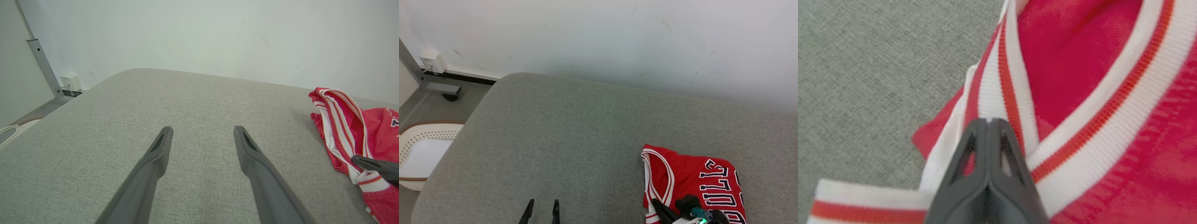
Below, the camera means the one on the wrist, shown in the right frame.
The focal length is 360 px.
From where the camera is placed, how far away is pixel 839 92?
0.155m

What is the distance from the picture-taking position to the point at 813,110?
153 millimetres

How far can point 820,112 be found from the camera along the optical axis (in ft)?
0.499

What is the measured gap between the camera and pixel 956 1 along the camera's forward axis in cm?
17.3

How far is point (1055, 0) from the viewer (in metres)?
0.137

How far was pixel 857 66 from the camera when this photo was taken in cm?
16.0

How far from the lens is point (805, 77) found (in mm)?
160

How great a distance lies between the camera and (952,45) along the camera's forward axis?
0.528 feet
